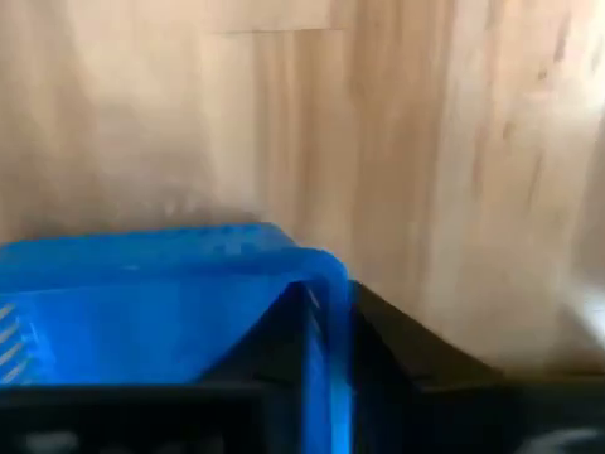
* **point 136,300 distance from viewpoint:** 0.155 m
* **distance from camera to point 327,294:** 0.082 m
* **closest to lens, point 470,49 or point 532,298:** point 470,49
* **depth to point 129,208:** 0.137 m
* **point 300,162 camera range:** 0.138 m
* **depth reading for point 161,158:** 0.133 m
* **Euclidean point 300,162–point 327,294:** 0.067 m
